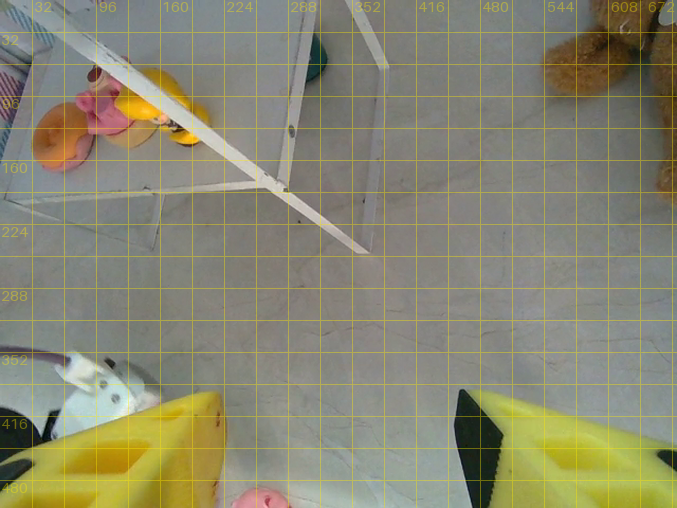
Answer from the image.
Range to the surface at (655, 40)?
29.0 centimetres

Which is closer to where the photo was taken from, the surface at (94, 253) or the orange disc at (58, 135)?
the orange disc at (58, 135)

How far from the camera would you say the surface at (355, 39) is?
46.3 centimetres

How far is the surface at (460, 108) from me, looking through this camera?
39.0 centimetres

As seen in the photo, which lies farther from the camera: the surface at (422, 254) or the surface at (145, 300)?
the surface at (145, 300)

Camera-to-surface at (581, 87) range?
33.1 centimetres

